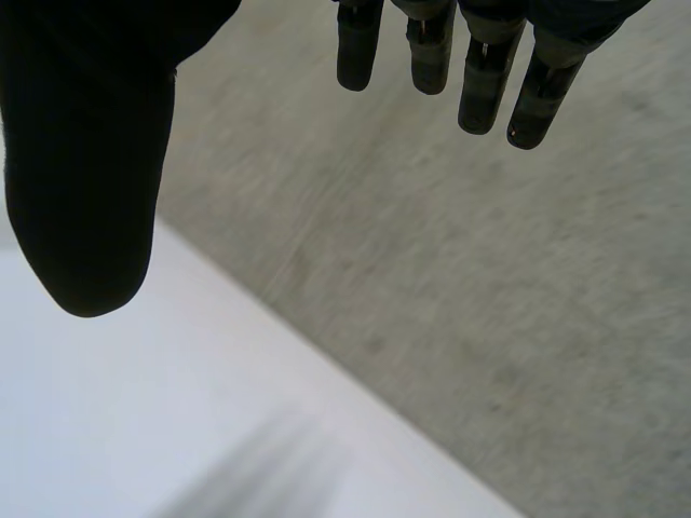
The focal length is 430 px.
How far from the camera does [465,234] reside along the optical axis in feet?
2.106

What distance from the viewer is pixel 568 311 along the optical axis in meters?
0.602

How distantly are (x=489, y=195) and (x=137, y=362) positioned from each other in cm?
52.0

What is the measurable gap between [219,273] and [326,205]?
0.767ft

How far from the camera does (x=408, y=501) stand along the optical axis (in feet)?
1.704

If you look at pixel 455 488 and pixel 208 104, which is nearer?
pixel 455 488

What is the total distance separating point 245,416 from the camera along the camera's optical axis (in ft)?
1.665

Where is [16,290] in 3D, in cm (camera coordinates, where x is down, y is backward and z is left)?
(4.0, -47.9, 36.9)

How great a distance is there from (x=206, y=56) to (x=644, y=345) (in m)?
0.843

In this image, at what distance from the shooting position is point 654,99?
21.87 inches

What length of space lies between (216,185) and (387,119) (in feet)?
1.086

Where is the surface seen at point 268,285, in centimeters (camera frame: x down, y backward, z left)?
(5.3, -75.4, 13.0)

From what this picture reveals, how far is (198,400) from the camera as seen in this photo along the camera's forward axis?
1.597 feet

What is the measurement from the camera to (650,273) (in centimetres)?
56.8

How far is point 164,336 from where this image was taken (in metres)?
0.548

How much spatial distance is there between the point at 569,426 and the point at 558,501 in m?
0.114

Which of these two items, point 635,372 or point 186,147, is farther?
point 186,147

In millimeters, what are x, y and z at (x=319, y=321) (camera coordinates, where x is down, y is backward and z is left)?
(111, -725, 39)

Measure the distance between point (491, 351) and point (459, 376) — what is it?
63mm

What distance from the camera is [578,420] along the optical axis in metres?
0.605
